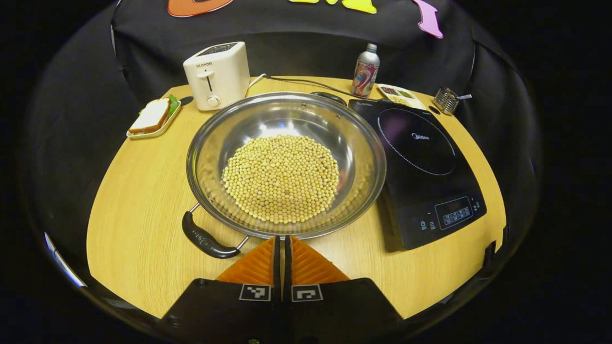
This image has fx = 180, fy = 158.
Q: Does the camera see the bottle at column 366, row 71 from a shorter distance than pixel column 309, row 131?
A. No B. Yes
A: A.
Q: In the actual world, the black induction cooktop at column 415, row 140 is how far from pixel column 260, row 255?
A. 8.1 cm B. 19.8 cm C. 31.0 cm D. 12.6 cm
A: C.
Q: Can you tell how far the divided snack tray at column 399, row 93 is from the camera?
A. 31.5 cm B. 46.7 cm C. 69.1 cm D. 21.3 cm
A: B.
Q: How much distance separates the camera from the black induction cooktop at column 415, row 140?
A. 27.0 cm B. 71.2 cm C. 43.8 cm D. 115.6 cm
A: A.
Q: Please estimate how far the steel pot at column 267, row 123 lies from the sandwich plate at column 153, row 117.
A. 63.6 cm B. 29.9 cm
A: B.
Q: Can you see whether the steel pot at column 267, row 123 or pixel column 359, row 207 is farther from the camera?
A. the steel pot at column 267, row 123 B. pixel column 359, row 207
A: A.
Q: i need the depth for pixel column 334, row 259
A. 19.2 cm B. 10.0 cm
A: A.
